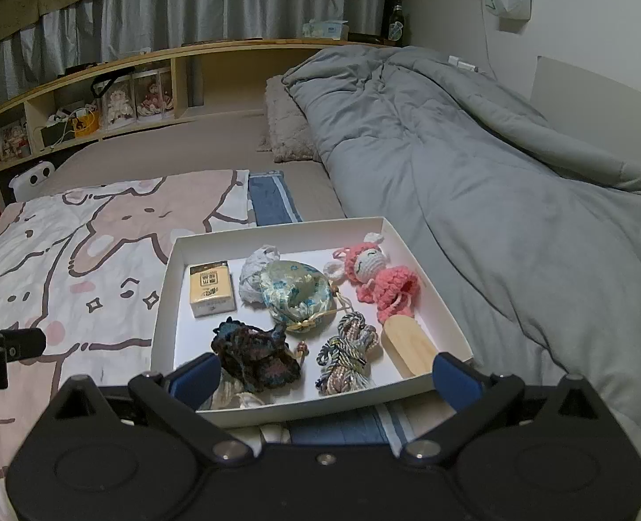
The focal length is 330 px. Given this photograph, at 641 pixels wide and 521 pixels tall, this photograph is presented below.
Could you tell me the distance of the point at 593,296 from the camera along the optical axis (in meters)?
0.25

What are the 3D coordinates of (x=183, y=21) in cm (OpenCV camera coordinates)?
(-61.8, -107.3, 109.6)

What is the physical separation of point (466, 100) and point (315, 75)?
1.362 ft

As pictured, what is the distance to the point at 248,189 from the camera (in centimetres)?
66.7

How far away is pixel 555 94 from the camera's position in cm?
64.5

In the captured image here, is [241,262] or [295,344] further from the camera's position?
[241,262]

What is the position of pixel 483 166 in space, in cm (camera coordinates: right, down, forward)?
(26.2, -15.4, 47.3)

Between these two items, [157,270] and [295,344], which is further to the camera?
[157,270]

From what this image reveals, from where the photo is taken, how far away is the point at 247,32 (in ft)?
3.93

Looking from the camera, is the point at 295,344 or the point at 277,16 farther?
the point at 277,16

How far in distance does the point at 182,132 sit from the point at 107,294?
2.711 feet

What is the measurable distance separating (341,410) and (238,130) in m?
1.02

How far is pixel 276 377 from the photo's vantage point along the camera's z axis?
0.30m

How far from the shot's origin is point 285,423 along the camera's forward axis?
0.940 feet

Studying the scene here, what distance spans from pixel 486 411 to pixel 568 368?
25.3 cm

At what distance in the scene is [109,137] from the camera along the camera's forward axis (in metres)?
1.08

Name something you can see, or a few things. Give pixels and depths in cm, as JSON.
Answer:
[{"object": "white shallow box", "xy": [279, 230], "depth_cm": 48.1}, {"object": "grey wad", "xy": [254, 272], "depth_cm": 40.2}, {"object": "blue striped cloth", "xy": [272, 199], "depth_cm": 64.7}, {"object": "pink crochet doll", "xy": [382, 277], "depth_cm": 40.7}, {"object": "yellow packet", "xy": [211, 288], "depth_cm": 39.9}, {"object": "grey duvet", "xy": [477, 166], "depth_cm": 47.3}]

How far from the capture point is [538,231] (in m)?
0.34
